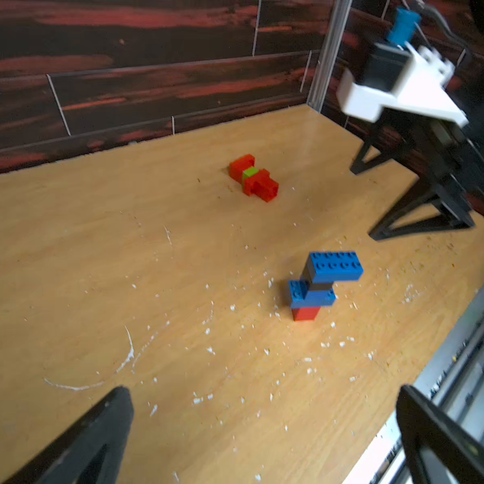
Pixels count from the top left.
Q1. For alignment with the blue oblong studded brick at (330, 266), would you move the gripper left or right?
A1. right

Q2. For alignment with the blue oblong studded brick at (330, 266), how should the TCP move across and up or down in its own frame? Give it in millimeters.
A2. right 90 millimeters, down 85 millimeters

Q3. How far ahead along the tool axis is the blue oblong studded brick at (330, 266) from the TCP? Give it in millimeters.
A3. 223 millimeters

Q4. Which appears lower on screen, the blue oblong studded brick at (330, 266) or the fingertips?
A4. the fingertips

